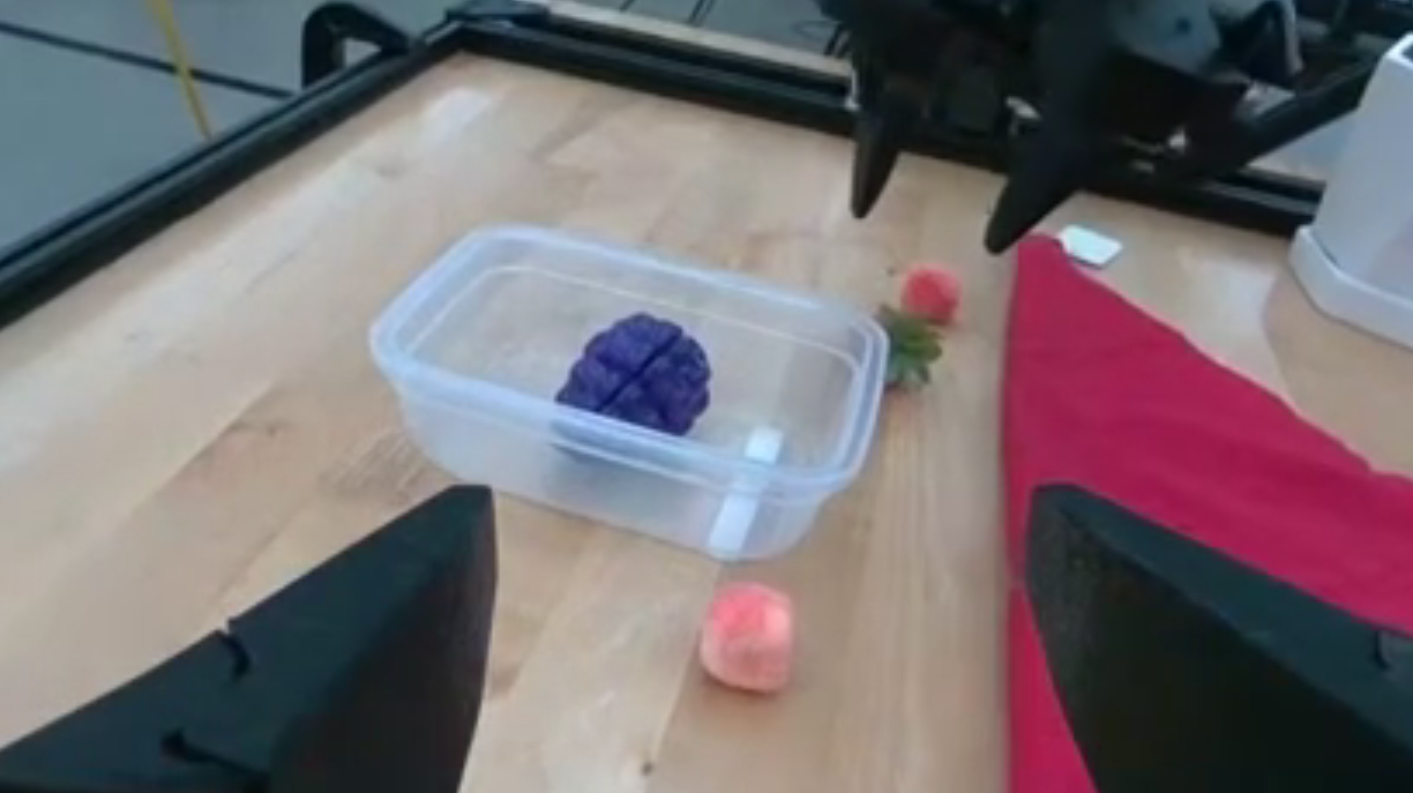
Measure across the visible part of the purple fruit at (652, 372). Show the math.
Real span ≈ 4.8 cm
Edges: (583, 352), (709, 389)
Span in pixels = √((709 - 583)² + (389 - 352)²) = 131 px
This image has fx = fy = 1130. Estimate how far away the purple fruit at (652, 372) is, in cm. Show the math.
Distance from the camera = focal length · real span / span in pixels = 1130 · 4.8 / 131 = 41.4 cm
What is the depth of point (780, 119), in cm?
76.7
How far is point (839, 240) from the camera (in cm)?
61.9
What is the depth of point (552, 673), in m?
0.33
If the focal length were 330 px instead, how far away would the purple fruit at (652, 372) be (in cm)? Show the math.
Distance from the camera = focal length · real span / span in pixels = 330 · 4.8 / 131 = 12.1 cm
